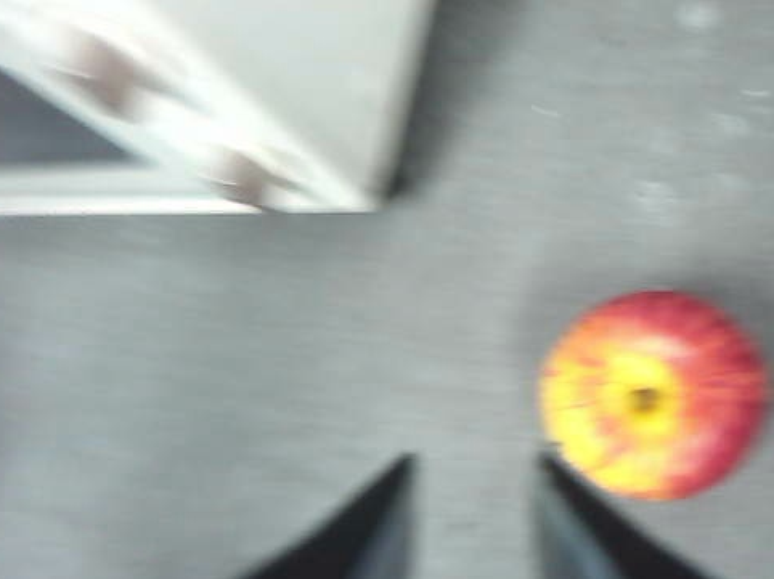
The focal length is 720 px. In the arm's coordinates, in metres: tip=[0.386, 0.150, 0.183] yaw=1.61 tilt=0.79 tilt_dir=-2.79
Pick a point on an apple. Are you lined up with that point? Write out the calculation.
Apple: pixel (654, 387)
Spot straight below the gripper: (606, 547)
Error right in the picture ≈ 0.027 m
Error up in the picture ≈ 0.048 m
Picture right, in the arm's axes = (cos(yaw), sin(yaw)) = (cos(1.61), sin(1.61)) = (-0.039, 0.999)
Picture up, in the arm's axes = (-sin(yaw), cos(yaw)) = (-0.999, -0.039)
Move = error right × picture right + error up × picture up = 0.027 × (-0.039, 0.999) + 0.048 × (-0.999, -0.039) = (-0.049, 0.025) m
New position = tip + move = (0.386, 0.150) + (-0.049, 0.025) = (0.337, 0.175) m
Length of the move = √((-0.049)² + 0.025²) = 0.055 m
Lined up (within 0.02 m)? 0.055 ≥ 0.02, so no
